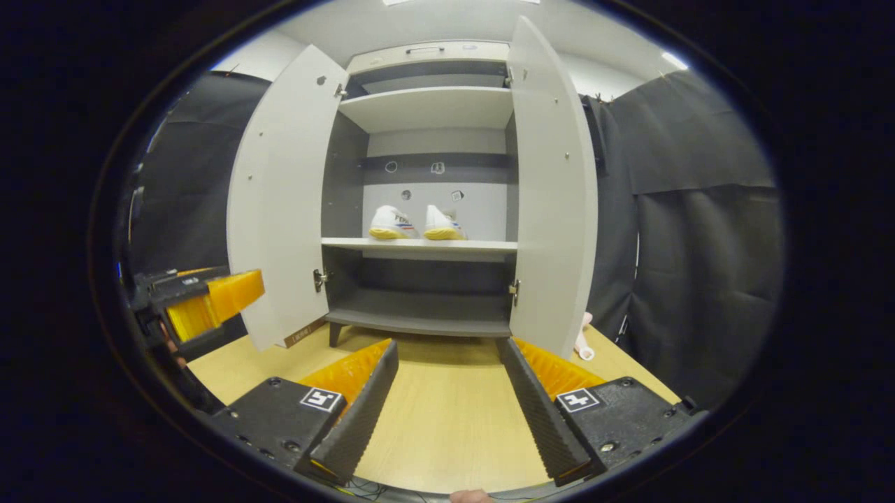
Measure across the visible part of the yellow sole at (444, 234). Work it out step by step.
Real size ≈ 7.5 cm
Opposite edges: (424, 234), (461, 234)
Apparent size = 461 - 424 = 37 px
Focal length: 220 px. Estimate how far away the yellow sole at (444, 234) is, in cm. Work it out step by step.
Distance = focal length × real size / apparent size = 220 × 7.5 / 37 = 44.6 cm
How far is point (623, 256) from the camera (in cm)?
88.1
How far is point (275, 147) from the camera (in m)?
0.283
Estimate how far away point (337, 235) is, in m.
0.581
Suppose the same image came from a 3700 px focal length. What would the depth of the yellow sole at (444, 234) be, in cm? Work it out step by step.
Distance = focal length × real size / apparent size = 3700 × 7.5 / 37 = 750.0 cm
